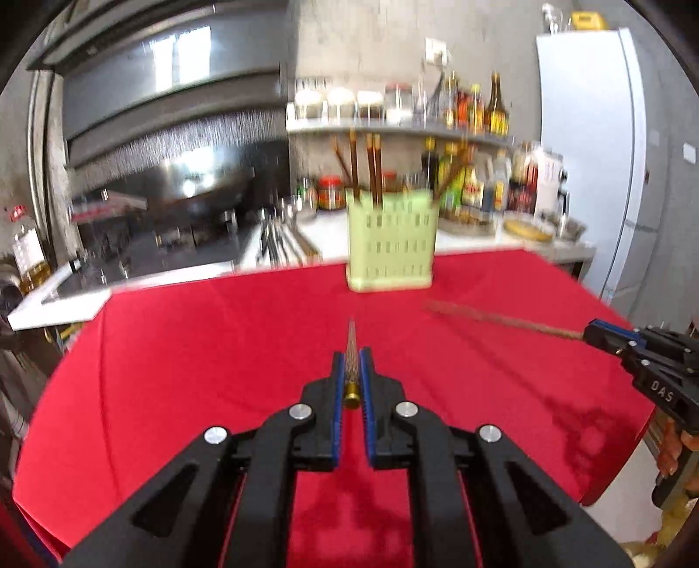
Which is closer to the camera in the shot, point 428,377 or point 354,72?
point 428,377

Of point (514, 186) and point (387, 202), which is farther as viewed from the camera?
point (514, 186)

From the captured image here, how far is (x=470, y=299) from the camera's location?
1.272 feet

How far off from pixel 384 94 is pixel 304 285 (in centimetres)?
73.5

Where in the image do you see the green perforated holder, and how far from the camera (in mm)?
(391, 245), 391 mm

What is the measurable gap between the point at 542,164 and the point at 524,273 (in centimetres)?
58.8

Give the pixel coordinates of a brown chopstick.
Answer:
[351,350]

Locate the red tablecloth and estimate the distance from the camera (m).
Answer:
[219,350], 0.299 m

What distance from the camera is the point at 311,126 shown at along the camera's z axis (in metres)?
0.62

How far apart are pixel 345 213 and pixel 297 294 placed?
0.49 m

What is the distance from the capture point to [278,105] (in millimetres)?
669

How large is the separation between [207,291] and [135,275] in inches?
10.37

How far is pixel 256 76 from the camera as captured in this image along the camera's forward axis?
0.58m

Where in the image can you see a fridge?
(590, 153)

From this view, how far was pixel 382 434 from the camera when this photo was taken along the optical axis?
71 millimetres

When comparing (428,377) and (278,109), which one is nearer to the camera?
(428,377)

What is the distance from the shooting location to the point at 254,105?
62.8 centimetres

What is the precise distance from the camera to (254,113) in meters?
0.67

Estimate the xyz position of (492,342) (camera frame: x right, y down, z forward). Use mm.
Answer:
(182, 61, 303)

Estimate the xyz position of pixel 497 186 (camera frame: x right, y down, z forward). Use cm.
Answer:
(55.5, -40.2, 83.8)

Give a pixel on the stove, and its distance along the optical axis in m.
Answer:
(160, 258), 0.542 m

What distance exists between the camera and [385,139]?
0.80 meters
